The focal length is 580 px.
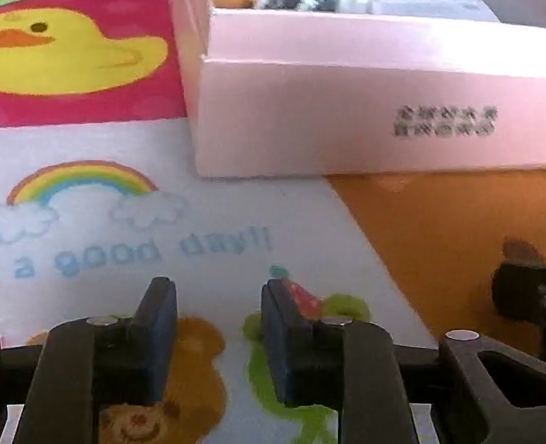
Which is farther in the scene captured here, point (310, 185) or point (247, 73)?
point (310, 185)

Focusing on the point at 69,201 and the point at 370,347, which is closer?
the point at 370,347

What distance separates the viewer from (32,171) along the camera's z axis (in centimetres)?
21.6

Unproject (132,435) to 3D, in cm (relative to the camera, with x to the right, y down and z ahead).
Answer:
(-3.5, 5.7, 14.1)

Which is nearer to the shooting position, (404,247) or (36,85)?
(404,247)

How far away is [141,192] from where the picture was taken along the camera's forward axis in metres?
0.216

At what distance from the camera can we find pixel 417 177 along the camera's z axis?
0.245 meters

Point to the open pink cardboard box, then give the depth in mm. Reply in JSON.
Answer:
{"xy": [400, 104], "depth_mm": 221}

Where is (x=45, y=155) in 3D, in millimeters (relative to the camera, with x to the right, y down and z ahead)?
(-93, -26, 224)

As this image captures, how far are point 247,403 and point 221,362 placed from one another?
0.016 meters

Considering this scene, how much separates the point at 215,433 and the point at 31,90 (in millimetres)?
196

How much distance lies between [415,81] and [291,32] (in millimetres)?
54

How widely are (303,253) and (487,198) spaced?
0.093 meters

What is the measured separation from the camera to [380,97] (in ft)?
0.713

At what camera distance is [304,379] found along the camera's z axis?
103 millimetres

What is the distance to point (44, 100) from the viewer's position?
0.837 ft

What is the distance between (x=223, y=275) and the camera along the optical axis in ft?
0.626

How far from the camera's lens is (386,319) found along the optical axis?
0.184 m
